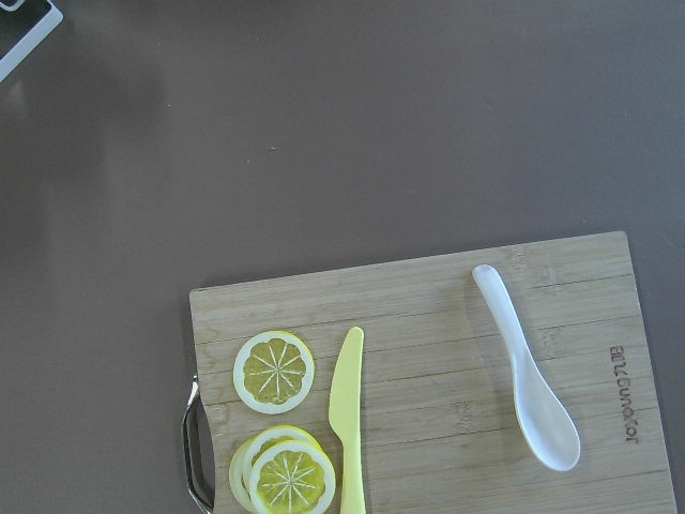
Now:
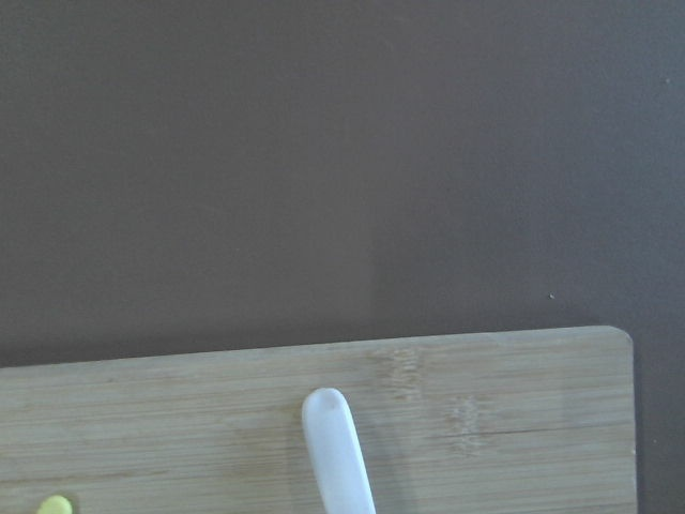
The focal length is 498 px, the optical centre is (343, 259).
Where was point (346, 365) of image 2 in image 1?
[489, 254]
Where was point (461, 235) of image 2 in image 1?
[535, 194]
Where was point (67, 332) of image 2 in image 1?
[346, 253]
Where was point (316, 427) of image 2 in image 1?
[481, 280]
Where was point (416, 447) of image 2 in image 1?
[528, 292]
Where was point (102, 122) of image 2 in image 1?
[357, 153]
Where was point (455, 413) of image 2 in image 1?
[545, 275]
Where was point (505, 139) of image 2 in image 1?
[550, 147]
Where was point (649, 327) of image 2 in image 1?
[635, 233]
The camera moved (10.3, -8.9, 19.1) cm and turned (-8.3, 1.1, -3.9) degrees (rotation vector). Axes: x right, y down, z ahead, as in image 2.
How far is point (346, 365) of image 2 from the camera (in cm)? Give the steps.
Match in image 1: (489, 254)
Lens distortion: small
With the camera's turn undone = (489, 254) rotated by (8.3, -1.1, 3.9) degrees = (483, 191)
Shift in y = 191 − 365 = -174 px
Pixels from centre = 191 − 259 = -68 px
Depth = (focal length × move down − pixels from centre × move ahead) / shift = (498 × (-8.9) − (-68) × 19.1) / (-174) = (-4432.2 − (-1298.8)) / (-174) = -3133.4 / (-174) = 18.0 cm
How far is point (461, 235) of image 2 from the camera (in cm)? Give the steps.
Match in image 1: (535, 194)
Lens distortion: small
With the camera's turn undone = (535, 194) rotated by (8.3, -1.1, 3.9) degrees = (536, 133)
Shift in y = 133 − 235 = -102 px
Pixels from centre = 133 − 259 = -126 px
Depth = (focal length × move down − pixels from centre × move ahead) / shift = (498 × (-8.9) − (-126) × 19.1) / (-102) = (-4432.2 − (-2406.6)) / (-102) = -2025.6 / (-102) = 19.9 cm
